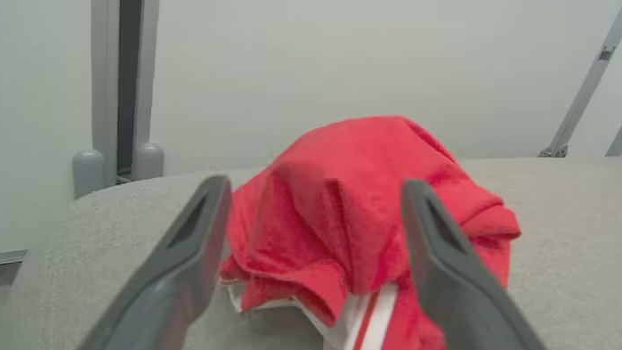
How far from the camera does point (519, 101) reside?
3.386 feet

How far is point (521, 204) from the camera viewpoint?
414 millimetres

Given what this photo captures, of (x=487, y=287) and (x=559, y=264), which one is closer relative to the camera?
(x=487, y=287)

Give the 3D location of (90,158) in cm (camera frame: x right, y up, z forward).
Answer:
(-30.5, 2.4, 60.4)

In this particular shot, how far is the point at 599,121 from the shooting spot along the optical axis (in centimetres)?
103.2

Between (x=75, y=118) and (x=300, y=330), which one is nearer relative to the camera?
(x=300, y=330)

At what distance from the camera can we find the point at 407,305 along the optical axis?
7.70 inches

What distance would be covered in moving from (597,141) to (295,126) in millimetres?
779

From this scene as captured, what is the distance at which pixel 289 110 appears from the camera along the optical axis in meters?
0.73

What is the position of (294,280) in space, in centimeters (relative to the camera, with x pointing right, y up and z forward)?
(-0.7, -4.4, 18.1)

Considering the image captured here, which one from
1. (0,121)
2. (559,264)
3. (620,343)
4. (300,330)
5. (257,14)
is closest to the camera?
(300,330)

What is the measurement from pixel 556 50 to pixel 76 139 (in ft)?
3.30

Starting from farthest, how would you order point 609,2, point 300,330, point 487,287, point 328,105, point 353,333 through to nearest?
1. point 609,2
2. point 328,105
3. point 300,330
4. point 353,333
5. point 487,287

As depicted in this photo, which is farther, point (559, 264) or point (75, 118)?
point (75, 118)

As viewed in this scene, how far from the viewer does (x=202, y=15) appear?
0.58 meters

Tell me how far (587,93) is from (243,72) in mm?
910

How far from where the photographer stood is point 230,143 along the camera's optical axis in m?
0.72

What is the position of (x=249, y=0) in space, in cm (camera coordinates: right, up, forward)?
(-8.6, 24.2, 59.9)

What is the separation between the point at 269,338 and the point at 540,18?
94.2 centimetres

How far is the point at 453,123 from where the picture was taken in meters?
0.96

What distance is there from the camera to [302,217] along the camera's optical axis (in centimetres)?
19.2

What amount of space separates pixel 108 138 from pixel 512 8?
77.8 centimetres

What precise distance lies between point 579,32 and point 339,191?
107.9 cm
